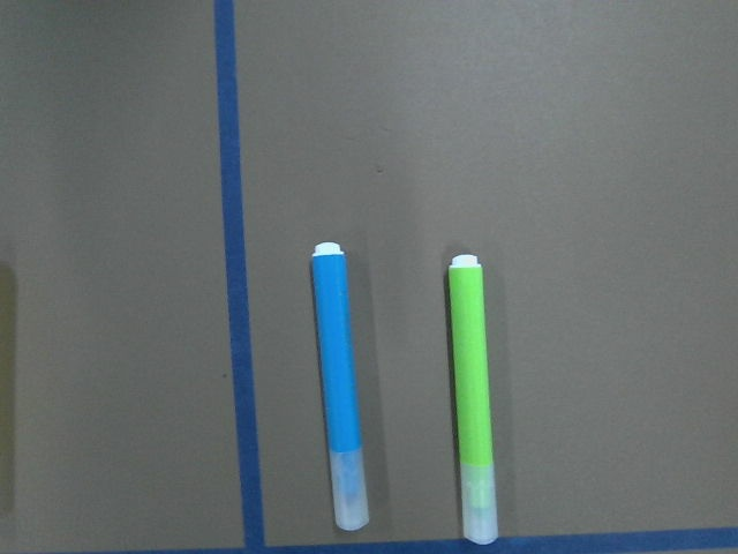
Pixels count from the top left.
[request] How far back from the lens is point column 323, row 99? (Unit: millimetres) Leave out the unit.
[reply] 267
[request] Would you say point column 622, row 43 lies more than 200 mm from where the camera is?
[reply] yep
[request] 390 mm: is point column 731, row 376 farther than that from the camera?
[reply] nope
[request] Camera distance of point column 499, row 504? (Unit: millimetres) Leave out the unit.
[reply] 256
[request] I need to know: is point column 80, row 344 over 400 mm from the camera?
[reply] nope
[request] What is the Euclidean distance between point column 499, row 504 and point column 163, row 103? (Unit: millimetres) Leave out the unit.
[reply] 258
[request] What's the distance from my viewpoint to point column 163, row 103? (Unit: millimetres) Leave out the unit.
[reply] 268
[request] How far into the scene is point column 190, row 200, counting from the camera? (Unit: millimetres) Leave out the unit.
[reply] 265
